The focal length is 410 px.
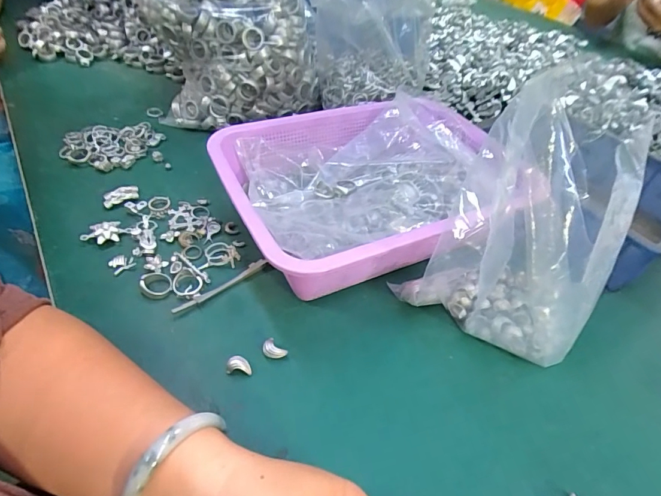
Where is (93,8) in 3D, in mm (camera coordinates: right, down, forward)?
(-457, -463, 785)

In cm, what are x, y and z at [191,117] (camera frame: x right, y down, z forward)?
(-19.0, -17.8, 55.7)

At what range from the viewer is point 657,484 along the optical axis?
287mm

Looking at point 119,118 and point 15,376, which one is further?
point 119,118

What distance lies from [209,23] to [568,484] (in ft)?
1.817

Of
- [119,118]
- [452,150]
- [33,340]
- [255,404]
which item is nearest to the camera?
[33,340]

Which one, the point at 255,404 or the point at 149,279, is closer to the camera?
the point at 255,404

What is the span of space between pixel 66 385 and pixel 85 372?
0.038 feet

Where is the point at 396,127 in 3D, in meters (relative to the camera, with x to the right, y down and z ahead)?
(0.077, -0.141, 0.477)

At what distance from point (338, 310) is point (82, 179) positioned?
338 mm

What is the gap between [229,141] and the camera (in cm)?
41.8

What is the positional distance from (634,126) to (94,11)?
94.5 cm

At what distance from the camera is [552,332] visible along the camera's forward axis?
1.134ft

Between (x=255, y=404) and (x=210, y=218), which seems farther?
(x=210, y=218)

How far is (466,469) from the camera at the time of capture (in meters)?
0.288

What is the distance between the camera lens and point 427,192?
0.432 meters

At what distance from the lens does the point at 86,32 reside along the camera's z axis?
697mm

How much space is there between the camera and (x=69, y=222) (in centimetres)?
41.3

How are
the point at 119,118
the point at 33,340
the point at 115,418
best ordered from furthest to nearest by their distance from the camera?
the point at 119,118
the point at 33,340
the point at 115,418

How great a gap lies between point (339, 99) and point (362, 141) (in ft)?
0.372

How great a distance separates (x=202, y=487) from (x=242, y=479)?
2.0 cm

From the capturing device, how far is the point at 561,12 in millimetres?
1771

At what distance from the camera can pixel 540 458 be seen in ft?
0.971
